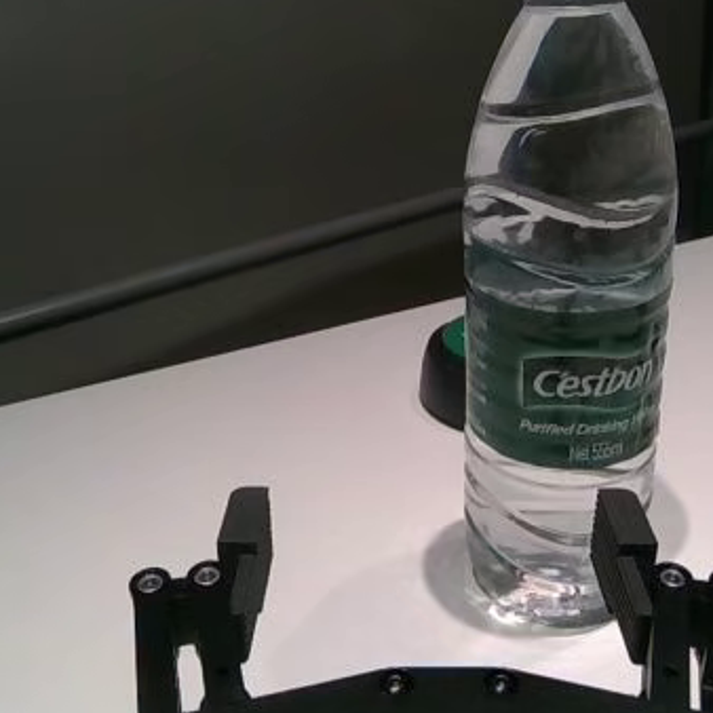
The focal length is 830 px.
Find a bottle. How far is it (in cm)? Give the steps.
Location: (572, 268)
Endpoints: (465, 264), (671, 264)
Size in pixels = 671 − 465 = 206 px
True size ≈ 6.1 cm
Distance from the camera = focal length × true size ÷ size in pixels = 830 × 6.1 ÷ 206 = 24.6 cm
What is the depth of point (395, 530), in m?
0.340
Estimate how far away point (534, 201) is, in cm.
23.1
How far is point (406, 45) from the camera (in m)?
1.012
